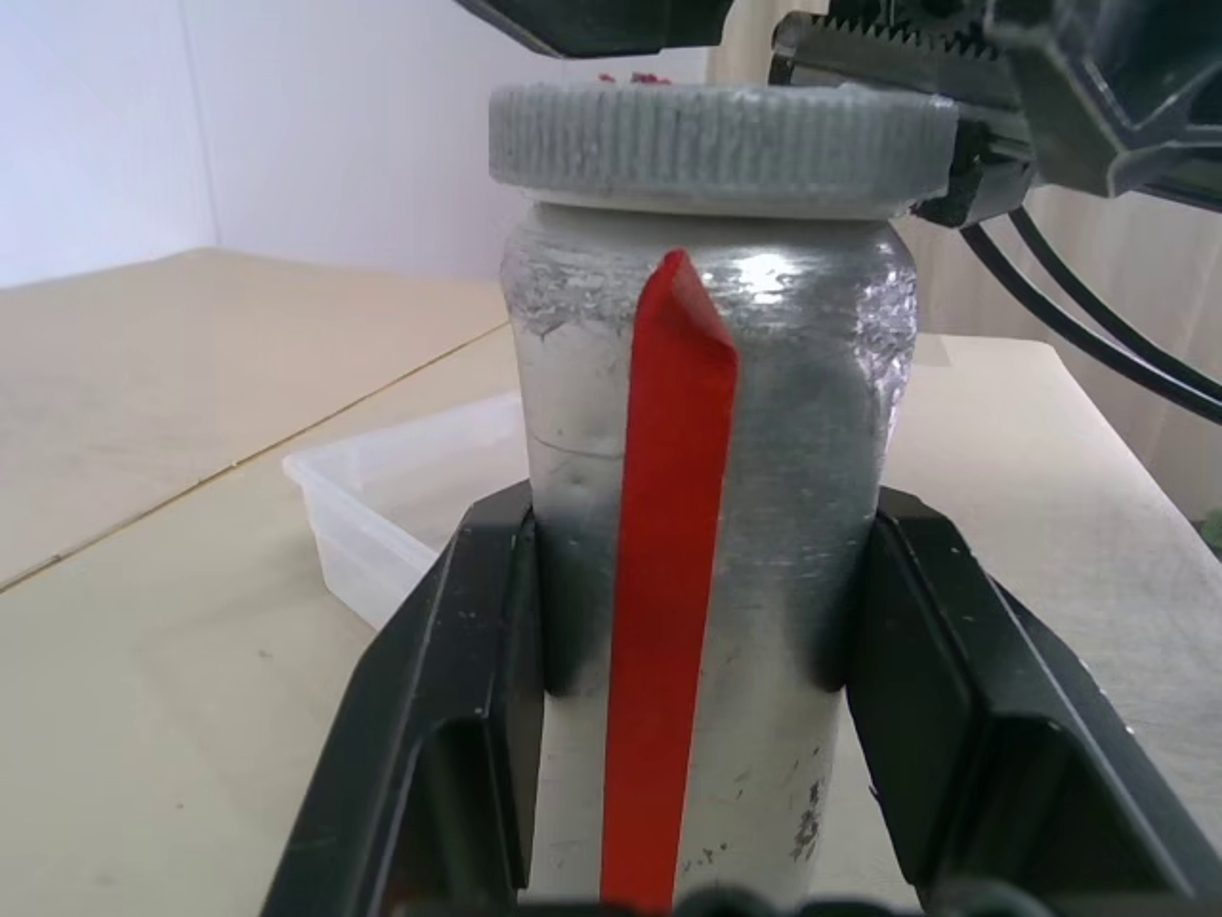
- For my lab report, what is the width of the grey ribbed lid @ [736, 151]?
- 0.4 inches or so.
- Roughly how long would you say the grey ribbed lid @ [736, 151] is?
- Looks like 1.6 inches.
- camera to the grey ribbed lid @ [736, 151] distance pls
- The camera is 2.4 inches from the grey ribbed lid @ [736, 151].
